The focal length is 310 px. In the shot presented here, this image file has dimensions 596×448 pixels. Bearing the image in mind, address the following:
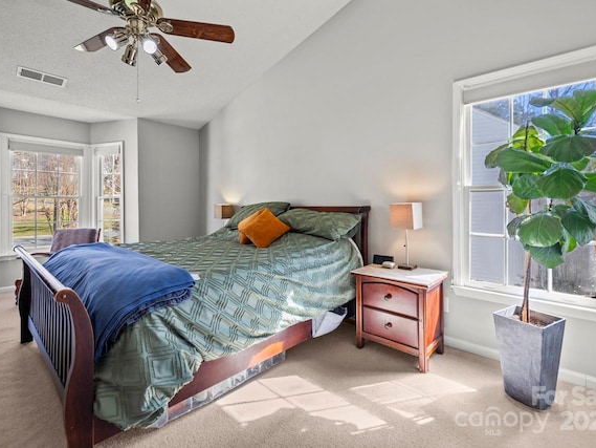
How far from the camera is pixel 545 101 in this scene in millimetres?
1703

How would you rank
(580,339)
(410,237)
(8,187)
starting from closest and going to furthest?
1. (580,339)
2. (410,237)
3. (8,187)

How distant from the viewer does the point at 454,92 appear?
2552 millimetres

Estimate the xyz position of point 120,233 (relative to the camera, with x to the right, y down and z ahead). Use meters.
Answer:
(-2.73, 0.15, 4.91)

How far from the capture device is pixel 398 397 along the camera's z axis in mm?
1978

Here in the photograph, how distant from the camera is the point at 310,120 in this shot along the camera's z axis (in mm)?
3701

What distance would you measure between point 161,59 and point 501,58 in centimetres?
257

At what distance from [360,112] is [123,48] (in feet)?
8.42

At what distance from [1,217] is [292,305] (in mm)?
4492

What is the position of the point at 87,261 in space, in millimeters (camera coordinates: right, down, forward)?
(-1377, 247, 2082)

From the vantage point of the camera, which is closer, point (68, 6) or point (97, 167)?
point (68, 6)

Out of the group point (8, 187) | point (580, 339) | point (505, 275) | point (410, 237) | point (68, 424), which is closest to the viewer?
point (68, 424)

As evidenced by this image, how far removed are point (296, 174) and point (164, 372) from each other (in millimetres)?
2810

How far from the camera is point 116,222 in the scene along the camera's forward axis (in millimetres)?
4990

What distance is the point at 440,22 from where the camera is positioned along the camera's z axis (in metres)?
2.61

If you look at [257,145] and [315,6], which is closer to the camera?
[315,6]

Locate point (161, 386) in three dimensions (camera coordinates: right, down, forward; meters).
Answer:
(-0.62, 0.74, 1.45)

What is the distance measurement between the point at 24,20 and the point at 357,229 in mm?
3473

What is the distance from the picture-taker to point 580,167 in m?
1.71

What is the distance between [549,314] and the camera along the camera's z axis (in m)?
2.12

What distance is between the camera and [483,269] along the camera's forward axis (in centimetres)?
252

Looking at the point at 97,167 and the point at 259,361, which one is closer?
the point at 259,361

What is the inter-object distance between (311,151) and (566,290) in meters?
2.66
